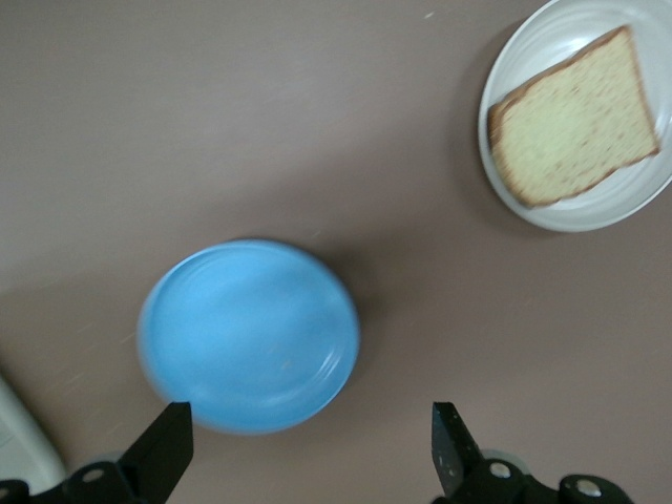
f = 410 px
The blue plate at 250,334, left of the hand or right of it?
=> left
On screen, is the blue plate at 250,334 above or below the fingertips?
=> above
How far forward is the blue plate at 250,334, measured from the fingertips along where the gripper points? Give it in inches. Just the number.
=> 9.1
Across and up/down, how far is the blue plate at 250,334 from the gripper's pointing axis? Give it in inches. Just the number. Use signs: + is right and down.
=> -3.0, 1.4
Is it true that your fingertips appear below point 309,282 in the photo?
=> yes
